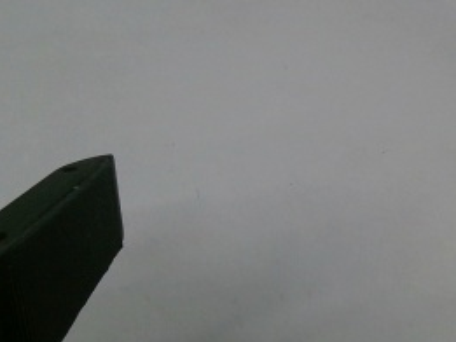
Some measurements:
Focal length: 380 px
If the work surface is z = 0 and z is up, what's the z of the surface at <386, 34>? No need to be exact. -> 0 centimeters
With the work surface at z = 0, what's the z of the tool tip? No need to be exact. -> 4 centimeters
